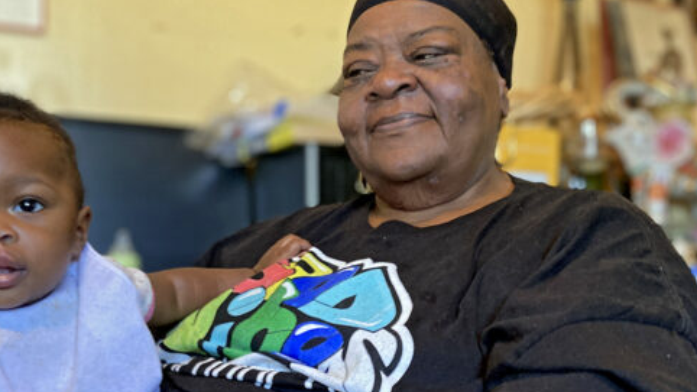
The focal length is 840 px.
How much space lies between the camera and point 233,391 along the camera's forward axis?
1.03 meters

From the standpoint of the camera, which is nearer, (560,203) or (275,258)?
(560,203)

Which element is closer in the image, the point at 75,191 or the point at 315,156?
the point at 75,191

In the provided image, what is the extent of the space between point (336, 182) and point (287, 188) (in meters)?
0.17

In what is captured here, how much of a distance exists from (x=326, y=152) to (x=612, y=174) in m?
0.97

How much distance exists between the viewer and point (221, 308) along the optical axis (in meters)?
1.15

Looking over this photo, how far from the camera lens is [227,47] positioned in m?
2.69

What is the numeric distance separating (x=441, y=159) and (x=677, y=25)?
7.79 ft

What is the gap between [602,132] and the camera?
2.54m

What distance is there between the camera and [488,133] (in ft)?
3.97

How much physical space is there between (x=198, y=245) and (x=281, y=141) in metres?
0.52

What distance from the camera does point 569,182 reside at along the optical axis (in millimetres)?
2510

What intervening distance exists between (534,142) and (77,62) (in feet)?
4.44

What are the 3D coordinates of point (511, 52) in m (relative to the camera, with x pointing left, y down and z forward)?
(-0.25, -0.22, 1.29)

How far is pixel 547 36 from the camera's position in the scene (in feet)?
10.2

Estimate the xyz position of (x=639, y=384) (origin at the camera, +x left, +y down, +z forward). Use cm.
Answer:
(-27, 18, 77)

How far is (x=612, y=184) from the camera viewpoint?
2580mm

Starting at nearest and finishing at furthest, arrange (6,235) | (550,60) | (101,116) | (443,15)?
(6,235) < (443,15) < (101,116) < (550,60)

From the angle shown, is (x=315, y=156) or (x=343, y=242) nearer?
(x=343, y=242)

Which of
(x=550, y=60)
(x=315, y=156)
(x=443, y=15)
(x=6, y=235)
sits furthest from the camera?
(x=550, y=60)

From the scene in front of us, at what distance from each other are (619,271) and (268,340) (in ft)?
1.43

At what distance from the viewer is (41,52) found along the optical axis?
248cm

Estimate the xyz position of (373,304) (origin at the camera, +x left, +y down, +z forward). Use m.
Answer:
(-0.03, 0.13, 1.03)
